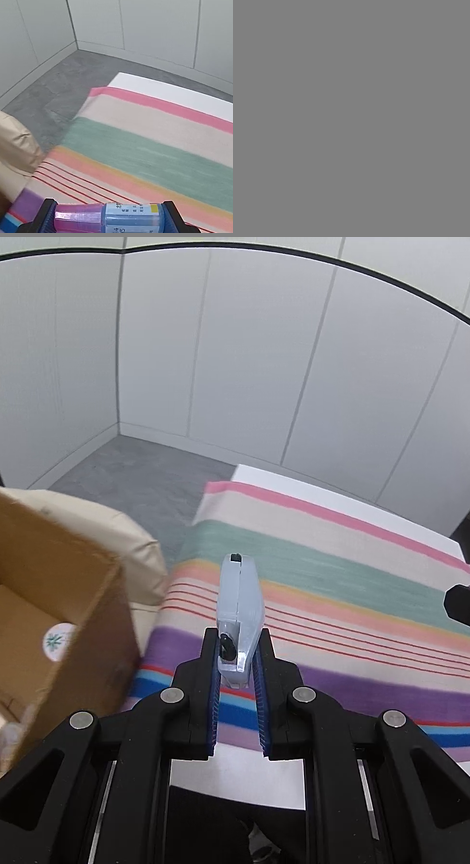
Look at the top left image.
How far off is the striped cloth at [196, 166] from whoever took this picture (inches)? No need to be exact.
It's about 14 inches away.
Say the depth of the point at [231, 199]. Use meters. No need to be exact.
Estimated at 0.31 meters.
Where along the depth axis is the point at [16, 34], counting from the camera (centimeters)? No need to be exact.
Its depth is about 117 centimeters.
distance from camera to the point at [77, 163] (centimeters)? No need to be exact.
The point at [77, 163] sits about 39 centimeters away.
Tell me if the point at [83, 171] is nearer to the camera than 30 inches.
yes
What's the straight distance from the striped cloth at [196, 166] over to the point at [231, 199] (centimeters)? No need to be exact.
Estimated: 9 centimeters.
